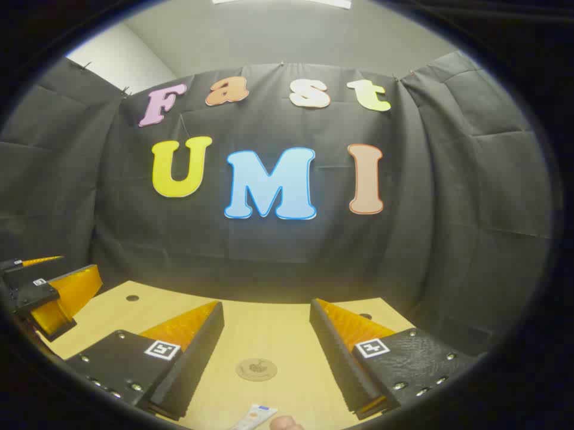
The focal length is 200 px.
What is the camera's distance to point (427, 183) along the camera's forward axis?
689 mm

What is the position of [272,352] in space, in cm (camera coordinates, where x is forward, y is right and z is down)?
(37.4, -2.6, 40.1)

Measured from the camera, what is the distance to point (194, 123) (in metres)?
0.752

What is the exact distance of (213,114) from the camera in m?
0.757

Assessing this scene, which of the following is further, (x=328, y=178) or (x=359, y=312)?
(x=328, y=178)

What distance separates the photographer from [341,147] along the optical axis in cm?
73.0

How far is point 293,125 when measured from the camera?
2.467 ft

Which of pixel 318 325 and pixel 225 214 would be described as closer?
pixel 318 325

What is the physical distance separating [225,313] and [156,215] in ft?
1.851

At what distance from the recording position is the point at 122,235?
2.266 feet

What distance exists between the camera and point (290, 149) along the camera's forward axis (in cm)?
74.3

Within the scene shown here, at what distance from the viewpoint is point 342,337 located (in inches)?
3.40

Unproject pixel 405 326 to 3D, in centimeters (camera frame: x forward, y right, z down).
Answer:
(43.5, 40.4, 40.7)

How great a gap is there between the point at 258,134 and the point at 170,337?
2.733 feet

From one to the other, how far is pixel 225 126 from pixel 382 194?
752mm

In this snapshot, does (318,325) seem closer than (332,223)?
Yes

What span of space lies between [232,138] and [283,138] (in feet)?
0.726
